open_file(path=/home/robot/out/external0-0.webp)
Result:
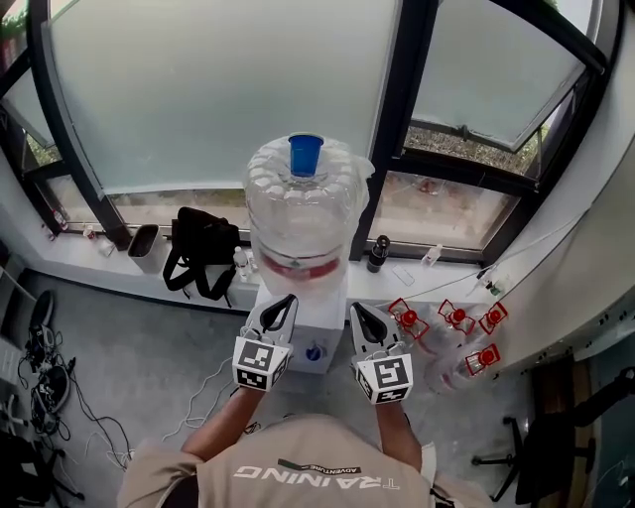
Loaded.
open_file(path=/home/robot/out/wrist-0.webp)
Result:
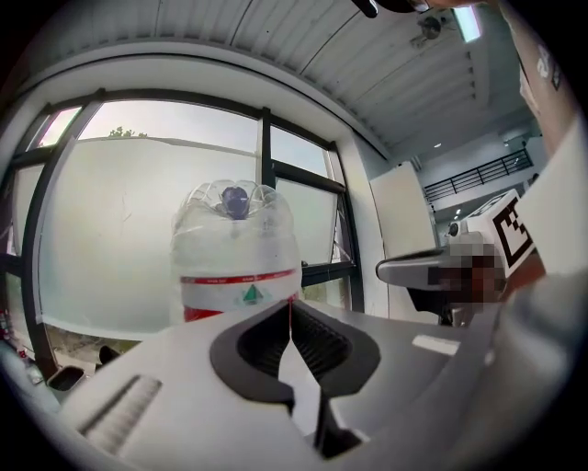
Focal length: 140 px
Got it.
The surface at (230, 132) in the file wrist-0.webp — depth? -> Roughly 37 inches
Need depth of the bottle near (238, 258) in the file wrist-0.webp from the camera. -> Roughly 7 inches
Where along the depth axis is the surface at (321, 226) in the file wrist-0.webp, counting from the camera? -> Roughly 49 inches
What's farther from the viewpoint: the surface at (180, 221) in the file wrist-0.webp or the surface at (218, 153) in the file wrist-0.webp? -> The surface at (218, 153) in the file wrist-0.webp
